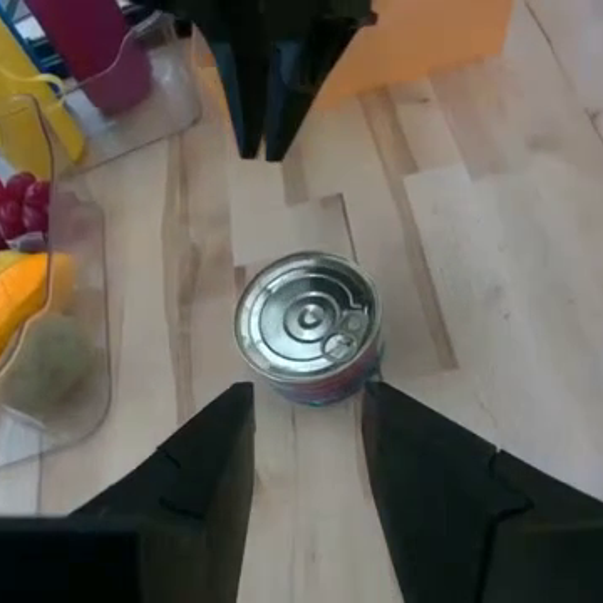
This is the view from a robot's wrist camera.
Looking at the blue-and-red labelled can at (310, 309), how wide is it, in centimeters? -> 8
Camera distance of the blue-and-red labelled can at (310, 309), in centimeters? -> 30
